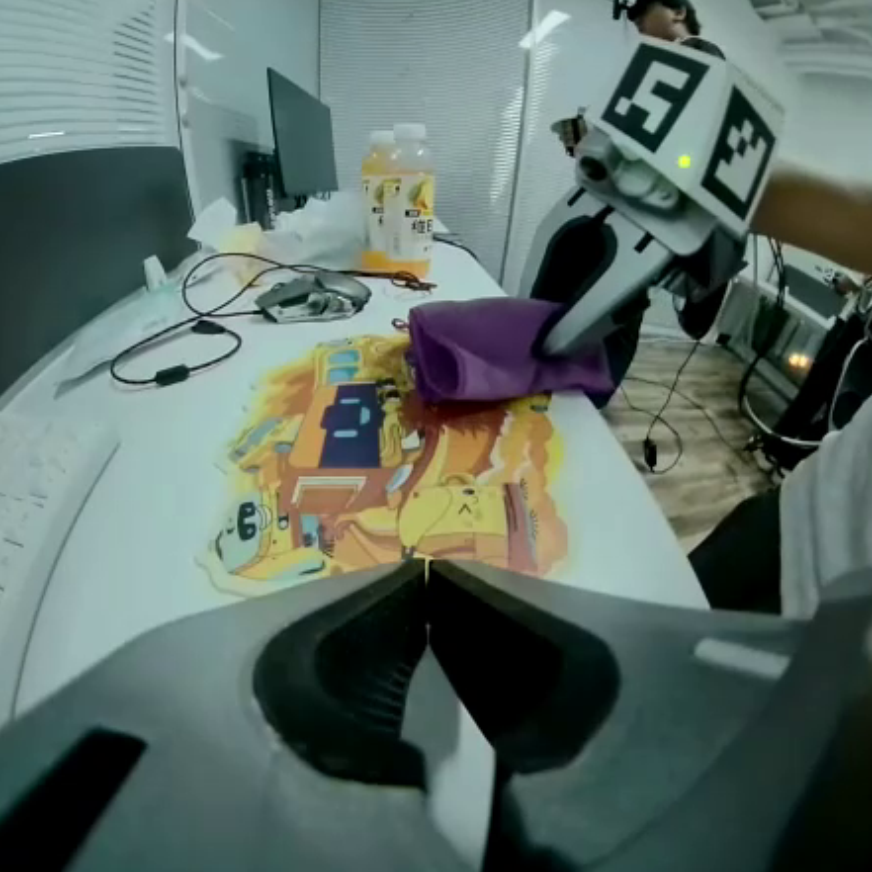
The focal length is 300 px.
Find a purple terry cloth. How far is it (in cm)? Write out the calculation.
Pixel: (471, 348)
Opposite edges: (507, 299), (514, 396)
Span in pixels = sqrt((514 - 507)^2 + (396 - 299)^2) = 97 px
True span ≈ 6.2 cm
Depth = focal length * true span / span in pixels = 300 * 6.2 / 97 = 19.2 cm
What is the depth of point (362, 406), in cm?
18.6
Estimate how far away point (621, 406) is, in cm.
150.1
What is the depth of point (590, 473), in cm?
15.1
